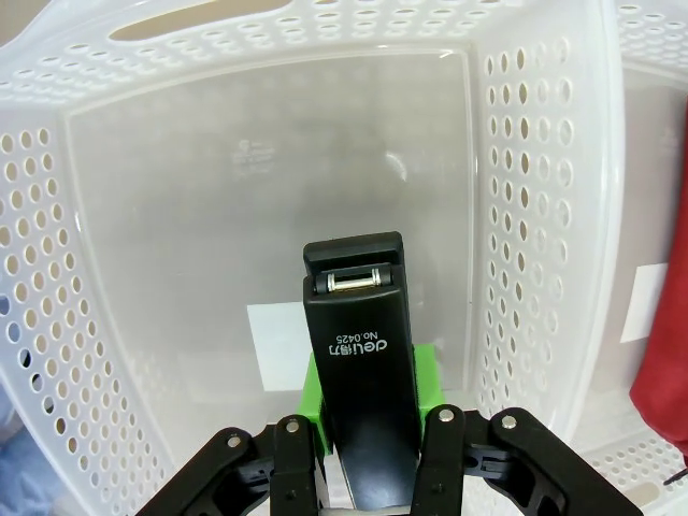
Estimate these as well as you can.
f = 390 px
1. Tell me whether the small black stapler seen at (360, 375) is closer to the camera than the point at (106, 444). (yes/no)
Yes
2. Estimate, in the real 3D scene, the distance from the small black stapler seen at (360, 375) to the point at (106, 444). (in centimeters) Roughly is fine.
15 cm
3. please estimate depth for the point at (36, 462)
(in centimeters) Roughly is fine.
25 cm
4. Camera-to-point at (204, 466) range? (in centimeters) Roughly is fine.
9 cm
5. Next, the distance between the point at (204, 466) and the point at (144, 84). (in centimeters) Roughly is fine.
14 cm
6. Can you tell how far the point at (144, 84) is from the camera? (in centimeters) Roughly is fine.
14 cm
7. Is the point at (531, 425) in front of the point at (54, 132), as seen from the camera? (yes/no)
Yes
